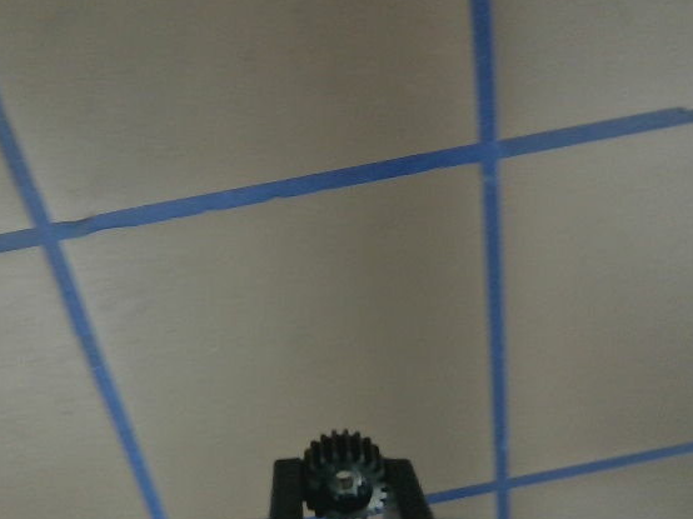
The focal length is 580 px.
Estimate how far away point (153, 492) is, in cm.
38.9
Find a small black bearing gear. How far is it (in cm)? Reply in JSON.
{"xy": [359, 485], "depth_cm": 14.1}
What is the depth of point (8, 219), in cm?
30.3
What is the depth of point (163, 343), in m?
0.342
